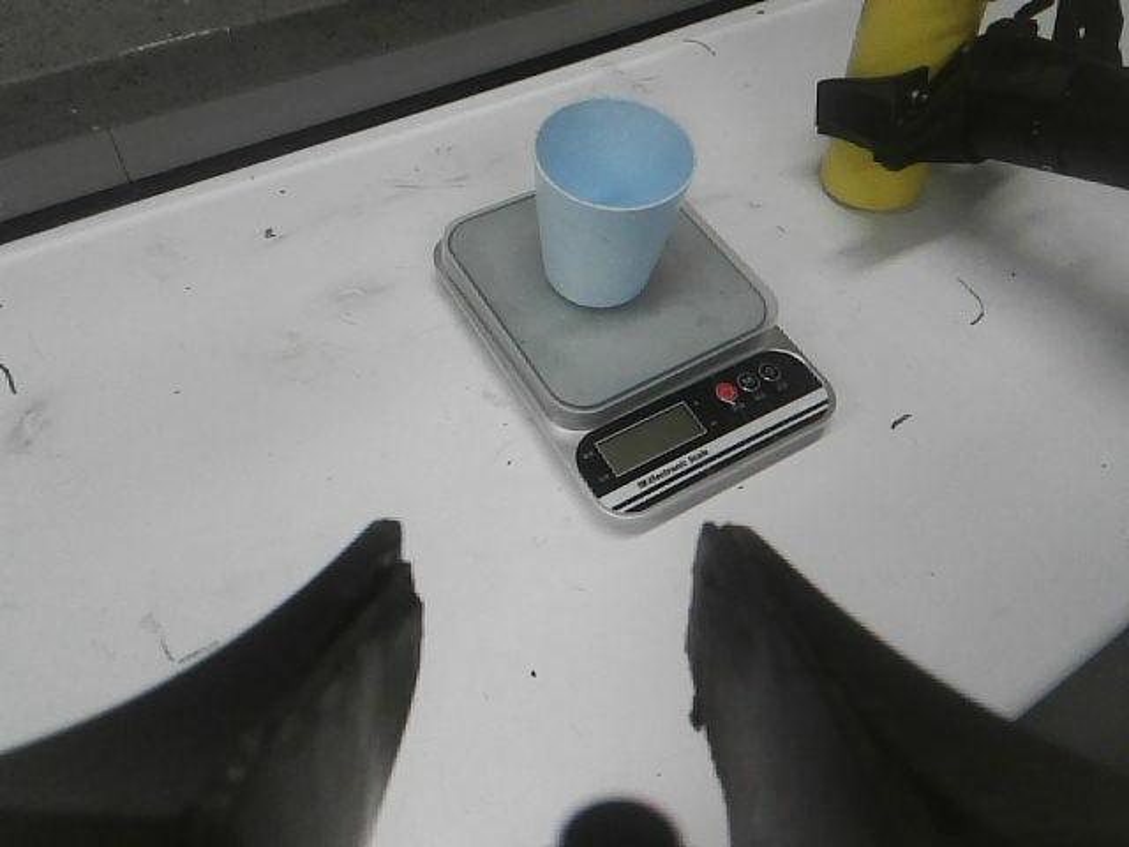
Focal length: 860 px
the cup at pixel <613, 175> depth from viewpoint ... 0.441 metres
object width the cup at pixel <613, 175> ... 0.065 metres
the scale at pixel <667, 396> camera range ... 0.436 metres
the cup at pixel <613, 175> longest dimension ... 0.099 metres
